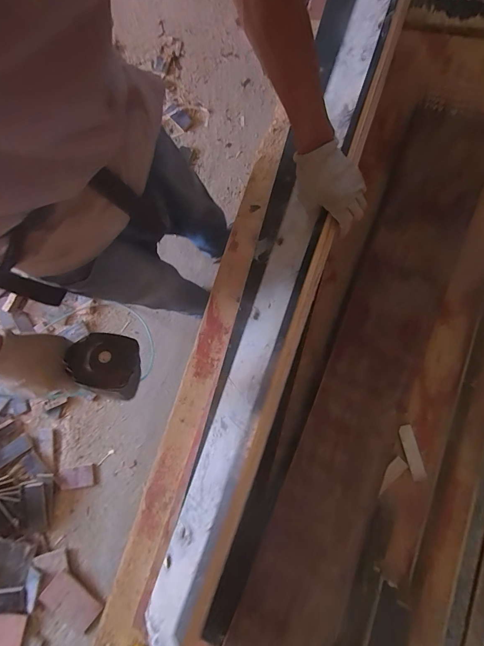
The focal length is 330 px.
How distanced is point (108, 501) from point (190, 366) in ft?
3.354

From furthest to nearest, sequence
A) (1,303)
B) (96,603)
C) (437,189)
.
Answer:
1. (1,303)
2. (96,603)
3. (437,189)

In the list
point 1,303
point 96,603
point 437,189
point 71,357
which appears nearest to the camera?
point 71,357

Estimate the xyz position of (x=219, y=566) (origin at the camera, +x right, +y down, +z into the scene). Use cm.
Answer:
(-3.3, 35.8, 52.6)

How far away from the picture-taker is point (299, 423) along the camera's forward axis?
0.679 m

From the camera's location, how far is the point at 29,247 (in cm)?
39.3

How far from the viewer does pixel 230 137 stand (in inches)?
56.19

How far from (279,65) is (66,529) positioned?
1.755 metres

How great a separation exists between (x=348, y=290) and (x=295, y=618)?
1.925 feet

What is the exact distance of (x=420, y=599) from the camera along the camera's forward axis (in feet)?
2.091

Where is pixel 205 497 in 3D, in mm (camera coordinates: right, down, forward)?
(-64, 306, 618)

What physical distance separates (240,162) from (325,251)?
1087 mm

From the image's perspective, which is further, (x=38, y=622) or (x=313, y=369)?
(x=38, y=622)

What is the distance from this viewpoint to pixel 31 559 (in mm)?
1453

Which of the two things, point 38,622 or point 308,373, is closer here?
point 308,373

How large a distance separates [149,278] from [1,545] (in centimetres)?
148.9

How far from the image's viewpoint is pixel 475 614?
0.603 meters

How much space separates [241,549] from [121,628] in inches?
12.50

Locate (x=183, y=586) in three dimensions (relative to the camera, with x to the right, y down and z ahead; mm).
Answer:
(-94, 428, 586)

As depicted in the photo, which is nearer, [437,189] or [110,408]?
[437,189]

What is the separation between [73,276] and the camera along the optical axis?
51.2cm

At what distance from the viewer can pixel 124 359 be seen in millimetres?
473

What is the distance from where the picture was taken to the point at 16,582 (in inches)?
57.02
